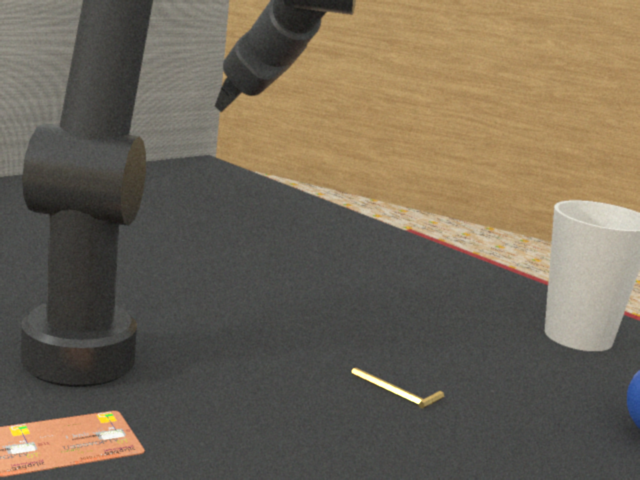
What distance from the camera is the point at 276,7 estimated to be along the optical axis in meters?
0.975

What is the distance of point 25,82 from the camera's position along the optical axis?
1.099m

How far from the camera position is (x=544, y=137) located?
4069mm

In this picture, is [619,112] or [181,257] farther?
[619,112]

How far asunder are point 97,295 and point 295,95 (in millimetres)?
3917

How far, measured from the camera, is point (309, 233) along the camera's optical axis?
41.17 inches

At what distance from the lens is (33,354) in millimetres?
661

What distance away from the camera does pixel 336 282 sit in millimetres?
914

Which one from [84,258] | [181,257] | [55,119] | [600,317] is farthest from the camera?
[55,119]

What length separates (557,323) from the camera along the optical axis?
2.736 feet

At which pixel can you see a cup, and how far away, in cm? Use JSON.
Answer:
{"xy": [591, 272], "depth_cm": 80.1}

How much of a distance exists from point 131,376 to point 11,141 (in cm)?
51.5

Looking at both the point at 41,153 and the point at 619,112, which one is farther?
the point at 619,112

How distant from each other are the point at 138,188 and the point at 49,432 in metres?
0.171

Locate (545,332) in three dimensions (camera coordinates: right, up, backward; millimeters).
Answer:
(196, -80, -855)

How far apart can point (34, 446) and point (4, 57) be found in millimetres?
607

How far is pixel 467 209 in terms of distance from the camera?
4.287m

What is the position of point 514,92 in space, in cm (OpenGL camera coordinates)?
(80.5, 61.0, -407.9)
